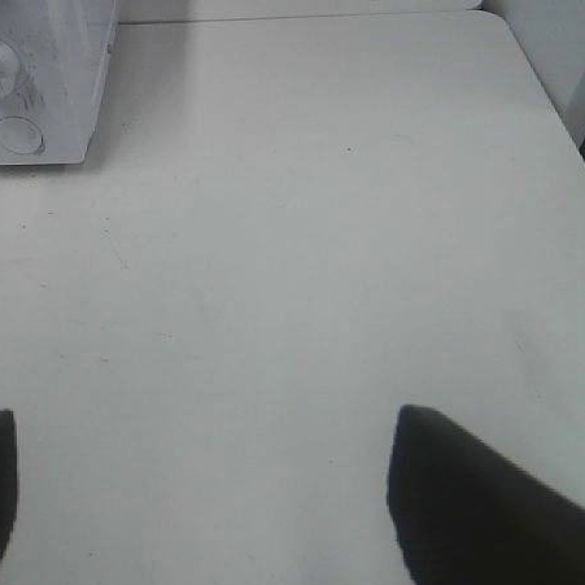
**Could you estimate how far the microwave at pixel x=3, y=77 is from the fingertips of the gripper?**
0.393 m away.

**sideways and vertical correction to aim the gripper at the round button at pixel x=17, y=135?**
Jog 0.135 m left and 0.002 m up.

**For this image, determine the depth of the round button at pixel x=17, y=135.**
0.505 m.

